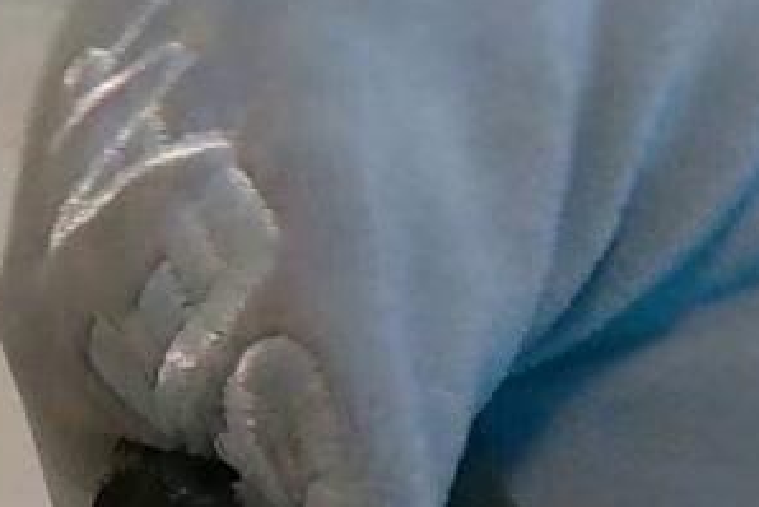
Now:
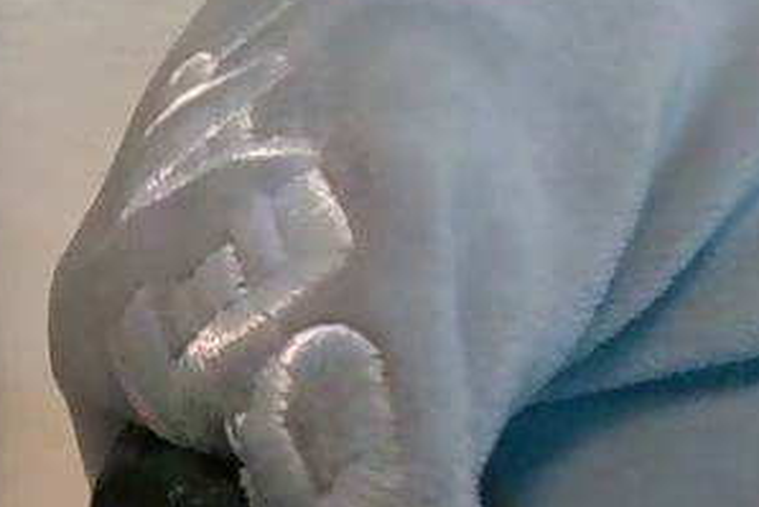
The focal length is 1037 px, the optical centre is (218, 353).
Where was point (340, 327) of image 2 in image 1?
moved
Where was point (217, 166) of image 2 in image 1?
moved
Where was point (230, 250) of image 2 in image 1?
moved
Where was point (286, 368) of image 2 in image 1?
moved
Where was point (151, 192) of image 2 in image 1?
moved
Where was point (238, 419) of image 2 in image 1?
moved
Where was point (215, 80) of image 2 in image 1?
moved
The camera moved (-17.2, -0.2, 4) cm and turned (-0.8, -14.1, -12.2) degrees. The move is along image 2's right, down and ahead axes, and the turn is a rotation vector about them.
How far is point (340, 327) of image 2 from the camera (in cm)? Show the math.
Match in image 1: it moved, so can't triangulate
Depth by eye: about 7.2 cm
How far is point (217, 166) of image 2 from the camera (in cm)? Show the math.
Match in image 1: it moved, so can't triangulate
Depth by eye: about 9.3 cm
